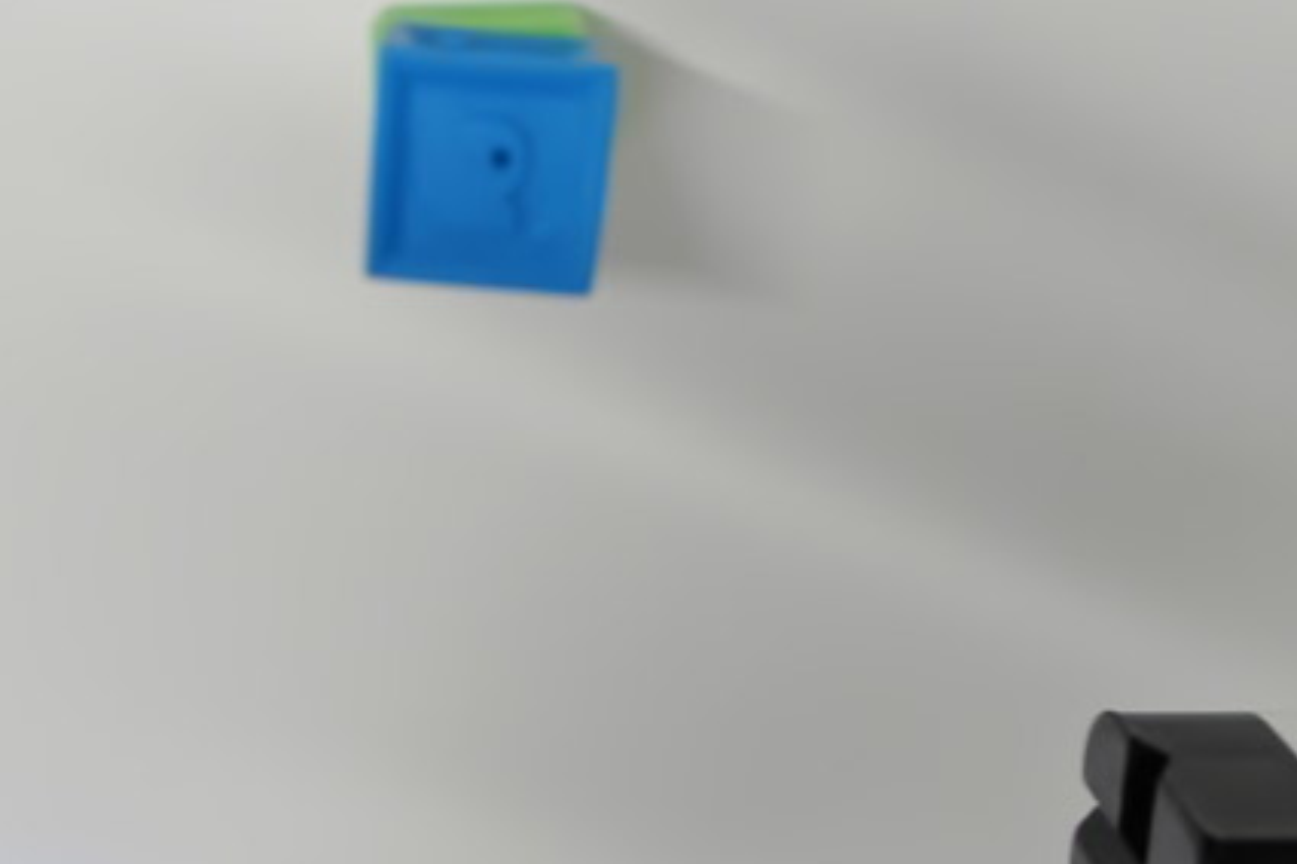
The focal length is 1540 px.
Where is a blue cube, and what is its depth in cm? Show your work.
Position in the image: (492, 126)
Endpoints: (376, 144), (607, 166)
Apparent size = sqrt((607 - 376)^2 + (166 - 144)^2) = 232 px
Real size: about 5.2 cm
Distance from the camera = focal length * real size / apparent size = 1540 * 5.2 / 232 = 34.5 cm
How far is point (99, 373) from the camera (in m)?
0.468
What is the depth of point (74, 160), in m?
0.450
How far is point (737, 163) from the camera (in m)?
0.450
